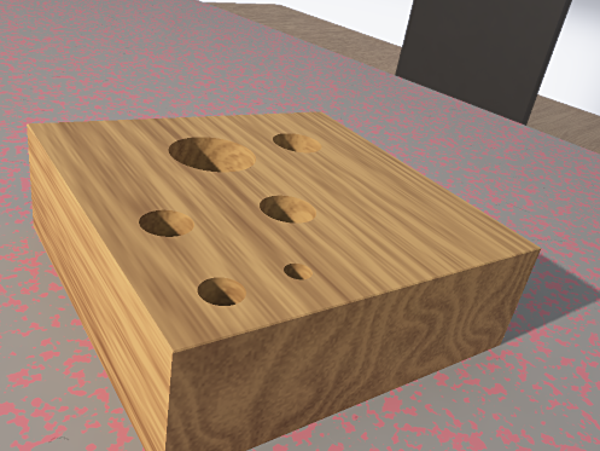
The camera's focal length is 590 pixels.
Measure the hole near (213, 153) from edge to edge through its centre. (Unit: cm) About 4.5 centimetres.
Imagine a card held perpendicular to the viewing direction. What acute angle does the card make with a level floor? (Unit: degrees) About 62°.
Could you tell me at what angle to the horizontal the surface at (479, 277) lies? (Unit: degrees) About 90°.
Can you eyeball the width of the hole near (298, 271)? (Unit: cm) About 1.1 centimetres.
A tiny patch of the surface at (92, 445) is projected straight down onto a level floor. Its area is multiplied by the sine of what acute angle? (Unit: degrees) About 90°.
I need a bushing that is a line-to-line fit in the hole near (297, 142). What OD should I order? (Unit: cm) About 2.9 centimetres.
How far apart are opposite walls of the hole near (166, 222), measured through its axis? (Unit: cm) About 2.1 centimetres.
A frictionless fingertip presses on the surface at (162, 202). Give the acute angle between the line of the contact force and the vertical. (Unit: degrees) About 0°.
